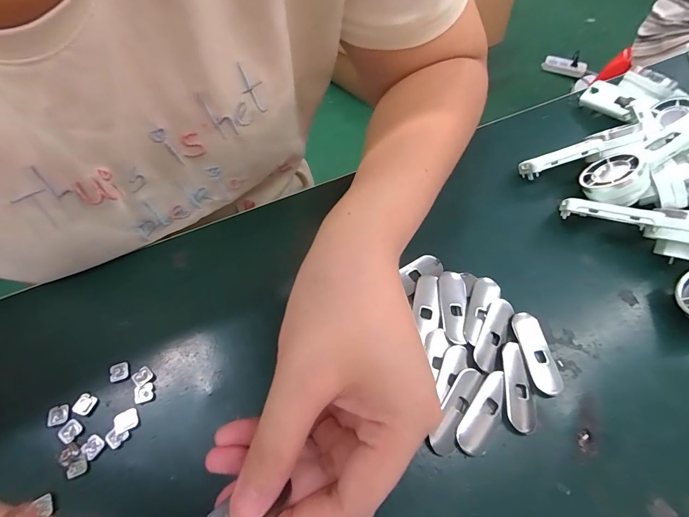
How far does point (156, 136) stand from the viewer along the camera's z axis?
202 millimetres

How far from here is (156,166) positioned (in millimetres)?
214

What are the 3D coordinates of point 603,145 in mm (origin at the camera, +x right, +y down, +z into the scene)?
(203, -89, 276)

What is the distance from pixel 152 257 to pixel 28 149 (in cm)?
9.2

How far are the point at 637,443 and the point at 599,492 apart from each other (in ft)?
0.125

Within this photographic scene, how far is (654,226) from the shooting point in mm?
242

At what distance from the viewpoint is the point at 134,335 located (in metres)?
0.225

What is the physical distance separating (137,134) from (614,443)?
12.53 inches

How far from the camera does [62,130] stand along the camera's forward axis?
0.166 meters

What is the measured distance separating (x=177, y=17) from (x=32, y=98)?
7.3 centimetres

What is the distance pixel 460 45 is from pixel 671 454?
289mm

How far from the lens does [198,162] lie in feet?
0.736

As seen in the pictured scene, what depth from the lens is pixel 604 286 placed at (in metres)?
0.249

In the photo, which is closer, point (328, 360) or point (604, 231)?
point (328, 360)

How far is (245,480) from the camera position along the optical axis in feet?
0.424

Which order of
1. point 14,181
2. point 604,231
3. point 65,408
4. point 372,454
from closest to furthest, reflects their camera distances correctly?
point 372,454 → point 14,181 → point 65,408 → point 604,231

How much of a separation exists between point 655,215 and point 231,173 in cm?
29.1

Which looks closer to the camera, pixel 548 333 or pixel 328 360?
pixel 328 360

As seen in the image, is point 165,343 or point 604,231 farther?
point 604,231

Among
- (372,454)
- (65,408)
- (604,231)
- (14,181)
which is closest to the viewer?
(372,454)

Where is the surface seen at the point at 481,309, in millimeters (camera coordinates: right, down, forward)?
(91, 34, 232)

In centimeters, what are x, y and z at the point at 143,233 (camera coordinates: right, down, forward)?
(-14.0, -1.8, 24.4)

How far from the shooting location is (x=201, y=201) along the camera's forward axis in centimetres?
25.1
